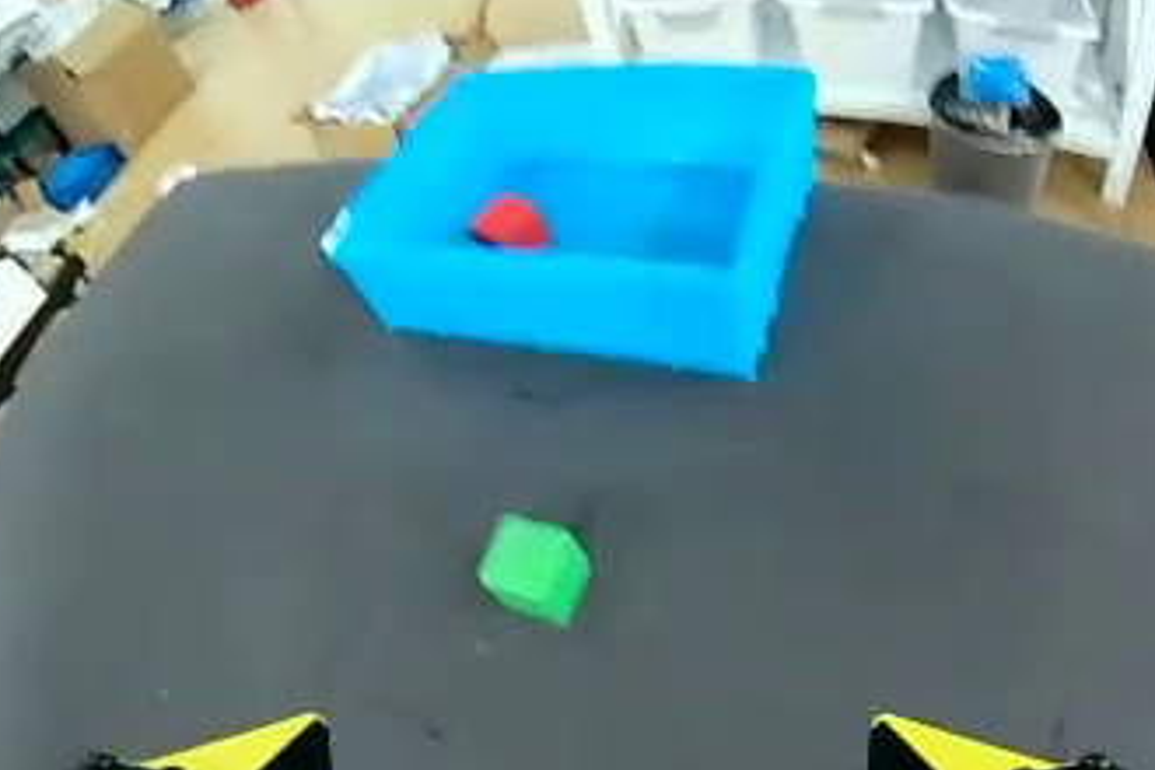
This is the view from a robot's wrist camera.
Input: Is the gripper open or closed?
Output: The gripper is open.
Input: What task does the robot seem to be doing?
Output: Putting small objects into a bin
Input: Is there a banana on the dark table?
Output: No, there is no banana on the table.
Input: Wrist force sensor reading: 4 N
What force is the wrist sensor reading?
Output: 4 N
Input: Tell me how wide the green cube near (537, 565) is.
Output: I'd estimate 4.2 centimeters.
